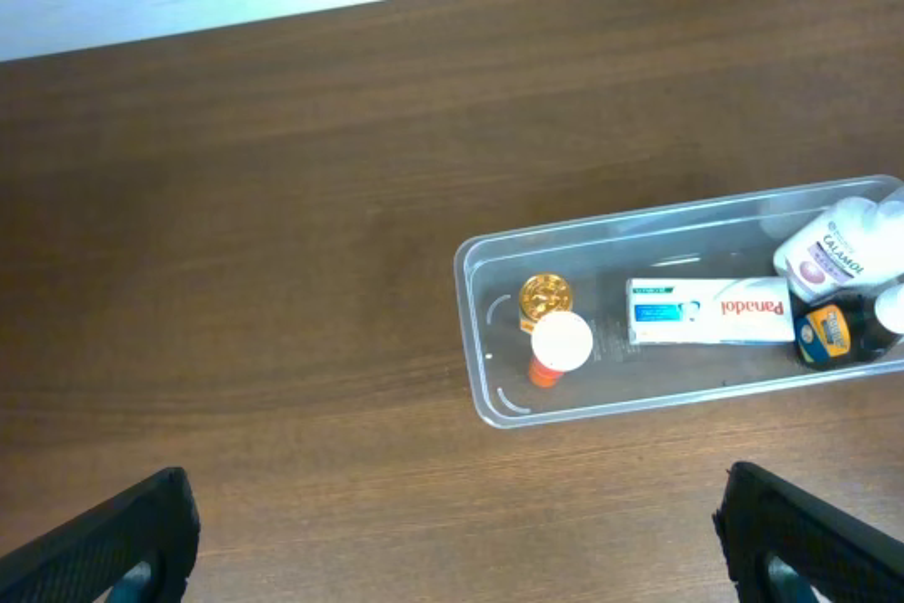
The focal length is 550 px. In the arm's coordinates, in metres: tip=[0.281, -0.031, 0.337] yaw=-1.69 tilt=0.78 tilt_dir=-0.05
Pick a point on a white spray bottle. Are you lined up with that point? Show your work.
White spray bottle: at (854, 250)
Going straight down, the gripper lands at: (491, 486)
Error right in the picture ≈ 0.253 m
Error up in the picture ≈ 0.155 m
Picture right, in the arm's axes = (cos(yaw), sin(yaw)) = (cos(-1.69), sin(-1.69)) = (-0.119, -0.993)
Picture up, in the arm's axes = (-sin(yaw), cos(yaw)) = (0.993, -0.119)
Move = error right × picture right + error up × picture up = 0.253 × (-0.119, -0.993) + 0.155 × (0.993, -0.119) = (0.124, -0.270) m
Goal = tip + move = (0.281, -0.031) + (0.124, -0.270) = (0.405, -0.301) m
Length of the move = √(0.124² + (-0.270)²) = 0.297 m
Lined up (within 0.02 m)? 0.297 ≥ 0.02, so no
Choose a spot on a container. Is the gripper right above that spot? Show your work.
Container: at (702, 240)
Going straight down, the gripper lands at: (491, 486)
Error right in the picture ≈ 0.172 m
Error up in the picture ≈ 0.188 m
Picture right, in the arm's axes = (cos(yaw), sin(yaw)) = (cos(-1.69), sin(-1.69)) = (-0.119, -0.993)
Picture up, in the arm's axes = (-sin(yaw), cos(yaw)) = (0.993, -0.119)
Move = error right × picture right + error up × picture up = 0.172 × (-0.119, -0.993) + 0.188 × (0.993, -0.119) = (0.166, -0.193) m
Goal = tip + move = (0.281, -0.031) + (0.166, -0.193) = (0.447, -0.224) m
Length of the move = √(0.166² + (-0.193)²) = 0.255 m
Lined up (within 0.02 m)? 0.255 ≥ 0.02, so no
